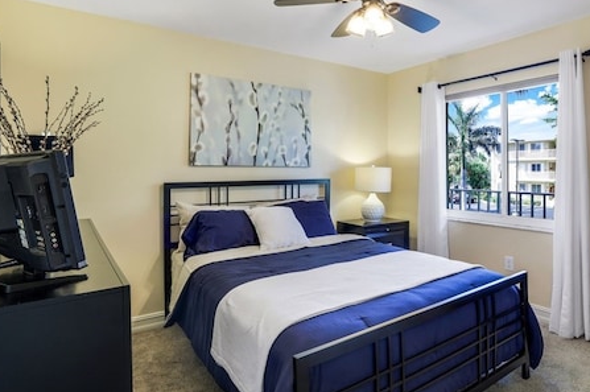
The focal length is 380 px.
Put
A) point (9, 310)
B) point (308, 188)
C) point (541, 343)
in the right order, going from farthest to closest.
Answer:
point (308, 188)
point (541, 343)
point (9, 310)

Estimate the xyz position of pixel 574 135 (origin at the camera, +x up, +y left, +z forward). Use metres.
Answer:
(0.48, -2.21, 2.74)

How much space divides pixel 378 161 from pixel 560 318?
98.3 inches

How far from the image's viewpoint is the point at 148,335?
323 centimetres

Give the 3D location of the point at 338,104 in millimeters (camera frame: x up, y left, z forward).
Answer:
(1046, -512, 4273)

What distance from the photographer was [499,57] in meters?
3.34

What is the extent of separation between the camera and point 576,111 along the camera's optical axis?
272 centimetres

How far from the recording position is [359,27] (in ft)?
7.39

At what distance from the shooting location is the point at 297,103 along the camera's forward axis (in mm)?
3963

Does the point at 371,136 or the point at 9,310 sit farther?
the point at 371,136

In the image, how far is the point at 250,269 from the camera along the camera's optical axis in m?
2.54

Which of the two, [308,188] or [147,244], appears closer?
[147,244]

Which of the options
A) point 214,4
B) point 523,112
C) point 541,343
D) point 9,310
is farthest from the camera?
point 523,112

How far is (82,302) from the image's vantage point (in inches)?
46.0

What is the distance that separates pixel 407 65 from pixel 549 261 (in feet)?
8.35

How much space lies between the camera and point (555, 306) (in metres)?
2.90

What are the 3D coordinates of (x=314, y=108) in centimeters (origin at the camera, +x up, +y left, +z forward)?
(96, -23, 411)

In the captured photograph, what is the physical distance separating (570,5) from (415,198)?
2.39 metres

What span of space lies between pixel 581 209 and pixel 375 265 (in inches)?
67.2

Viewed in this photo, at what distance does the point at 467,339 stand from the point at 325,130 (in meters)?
2.73

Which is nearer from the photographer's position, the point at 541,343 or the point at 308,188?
the point at 541,343

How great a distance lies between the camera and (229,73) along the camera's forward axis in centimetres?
363

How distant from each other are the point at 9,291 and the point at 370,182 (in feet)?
11.0
